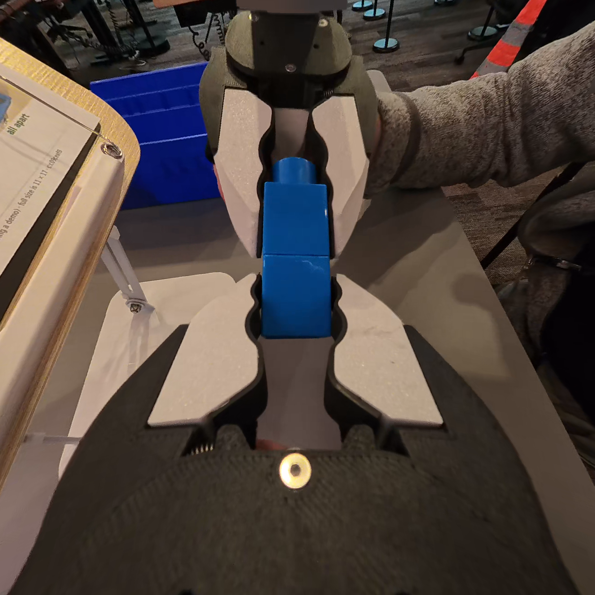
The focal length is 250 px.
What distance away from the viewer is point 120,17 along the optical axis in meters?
3.26

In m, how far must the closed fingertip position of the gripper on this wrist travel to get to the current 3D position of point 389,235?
0.23

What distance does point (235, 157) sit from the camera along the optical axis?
127 millimetres

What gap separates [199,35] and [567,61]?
13.199ft

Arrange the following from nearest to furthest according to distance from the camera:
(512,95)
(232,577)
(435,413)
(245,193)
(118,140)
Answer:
(232,577)
(435,413)
(245,193)
(118,140)
(512,95)

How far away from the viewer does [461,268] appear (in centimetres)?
29.5

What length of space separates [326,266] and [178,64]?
3.71 m

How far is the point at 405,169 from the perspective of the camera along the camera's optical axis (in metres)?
0.29

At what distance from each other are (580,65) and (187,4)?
1.68 meters

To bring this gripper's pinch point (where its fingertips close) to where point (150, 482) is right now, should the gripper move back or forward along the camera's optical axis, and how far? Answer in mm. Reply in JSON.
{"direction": "back", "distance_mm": 95}

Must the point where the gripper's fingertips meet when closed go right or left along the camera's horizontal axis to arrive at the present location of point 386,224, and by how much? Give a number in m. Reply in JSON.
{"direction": "right", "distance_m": 0.121}

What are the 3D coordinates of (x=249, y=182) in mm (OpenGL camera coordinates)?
(-24, 57, -124)

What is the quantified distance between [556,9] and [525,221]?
1.83 m

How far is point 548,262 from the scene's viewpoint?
0.913 ft

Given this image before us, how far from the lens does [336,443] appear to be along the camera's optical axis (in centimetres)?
22.6

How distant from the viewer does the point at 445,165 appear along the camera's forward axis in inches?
11.70

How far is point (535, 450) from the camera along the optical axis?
208 mm

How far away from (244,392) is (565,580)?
0.07m

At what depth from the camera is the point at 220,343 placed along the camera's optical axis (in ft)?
0.27

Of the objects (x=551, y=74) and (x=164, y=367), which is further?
(x=551, y=74)

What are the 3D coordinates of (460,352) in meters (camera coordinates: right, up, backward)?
(0.164, -0.056, -0.250)

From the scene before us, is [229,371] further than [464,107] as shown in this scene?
No

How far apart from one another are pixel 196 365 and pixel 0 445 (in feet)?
0.32

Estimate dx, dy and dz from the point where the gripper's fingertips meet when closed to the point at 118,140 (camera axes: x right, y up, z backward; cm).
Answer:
(-14.2, 11.4, -5.5)

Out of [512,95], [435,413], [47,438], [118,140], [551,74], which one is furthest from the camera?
[512,95]

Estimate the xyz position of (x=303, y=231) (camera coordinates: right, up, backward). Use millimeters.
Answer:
(3, 31, -117)
